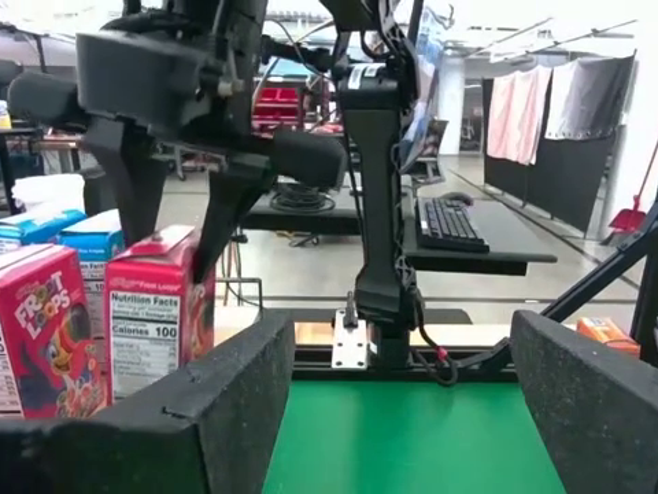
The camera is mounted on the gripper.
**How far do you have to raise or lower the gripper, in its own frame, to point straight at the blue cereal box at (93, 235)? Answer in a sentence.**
It's 1.9 in down in the gripper's frame.

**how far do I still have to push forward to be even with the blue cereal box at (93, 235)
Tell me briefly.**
About 8.7 in.

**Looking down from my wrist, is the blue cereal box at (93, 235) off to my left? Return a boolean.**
True

